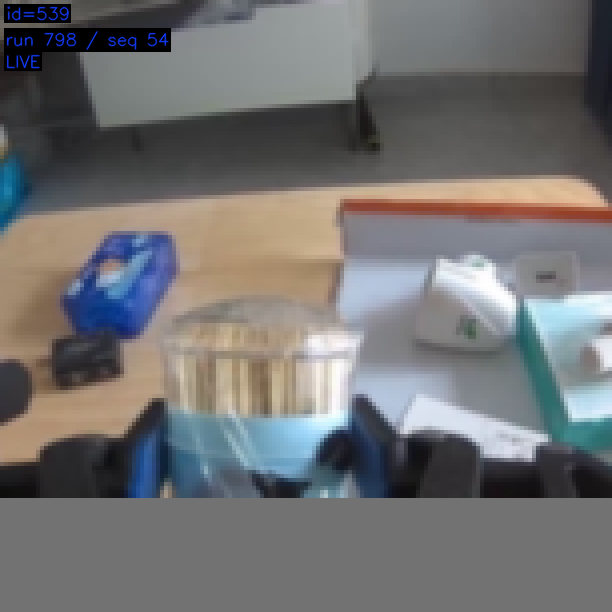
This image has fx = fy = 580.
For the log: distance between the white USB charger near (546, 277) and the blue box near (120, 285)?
10.9 inches
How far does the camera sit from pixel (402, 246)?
16.6 inches
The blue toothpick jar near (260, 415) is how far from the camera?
4.4 inches
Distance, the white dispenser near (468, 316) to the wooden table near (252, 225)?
8.9 inches
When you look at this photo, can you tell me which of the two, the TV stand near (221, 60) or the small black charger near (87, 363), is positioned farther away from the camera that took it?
the TV stand
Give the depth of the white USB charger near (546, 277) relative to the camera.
13.2 inches
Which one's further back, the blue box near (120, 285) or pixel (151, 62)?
pixel (151, 62)
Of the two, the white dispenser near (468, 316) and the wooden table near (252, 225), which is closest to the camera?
the white dispenser
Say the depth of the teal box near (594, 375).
11.0 inches
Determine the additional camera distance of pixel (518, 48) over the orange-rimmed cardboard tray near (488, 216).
47.7 inches
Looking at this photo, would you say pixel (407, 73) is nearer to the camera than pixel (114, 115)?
no
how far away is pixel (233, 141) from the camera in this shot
61.2 inches
